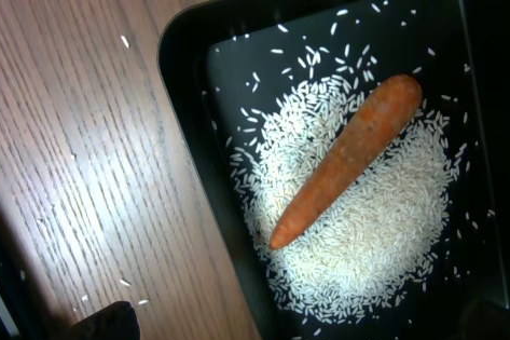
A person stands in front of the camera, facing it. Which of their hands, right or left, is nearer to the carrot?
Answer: left
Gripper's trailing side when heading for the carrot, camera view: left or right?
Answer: left
